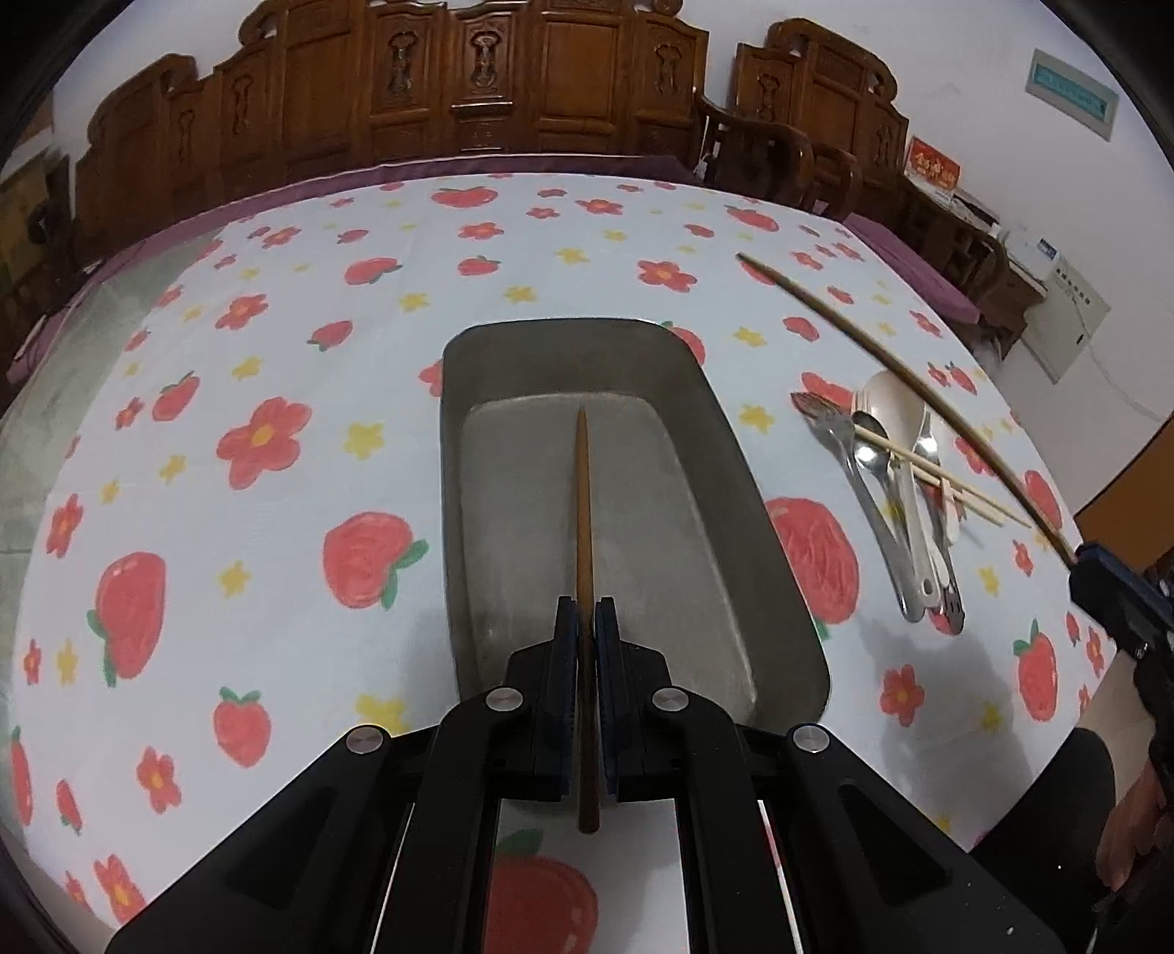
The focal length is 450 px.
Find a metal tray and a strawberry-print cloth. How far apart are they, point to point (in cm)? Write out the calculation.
Metal tray: pixel (690, 561), depth ≈ 21.1 cm
Strawberry-print cloth: pixel (234, 584), depth ≈ 17.2 cm
Difference in the image plane ≈ 22.7 cm
Depth difference = 21.1 - 17.2 = 3.9 cm
Straight-line distance = sqrt(difference in the image plane^2 + depth difference^2) = sqrt(22.7^2 + 3.9^2) = 23.0 cm
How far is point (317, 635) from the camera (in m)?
0.168
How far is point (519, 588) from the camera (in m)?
0.193
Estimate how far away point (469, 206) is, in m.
0.417
